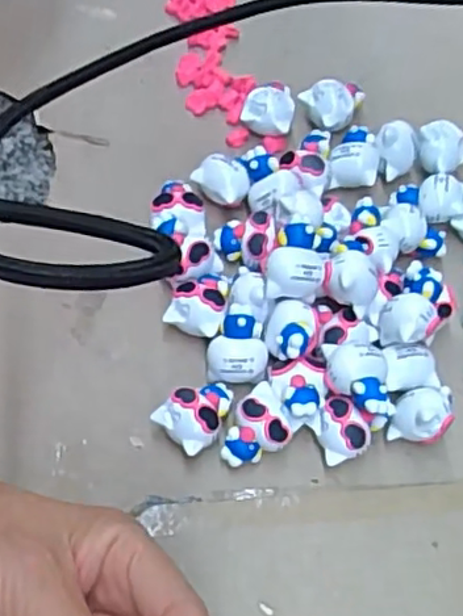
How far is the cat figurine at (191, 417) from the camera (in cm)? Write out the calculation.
Edge pixels: (224, 385), (170, 440)
True size ≈ 3.2 cm
Size in pixels = √((224 − 170)² + (440 − 385)²) = 77 px
Focal length ≈ 740 px
Depth = focal length × true size ÷ size in pixels = 740 × 3.2 ÷ 77 = 30.8 cm
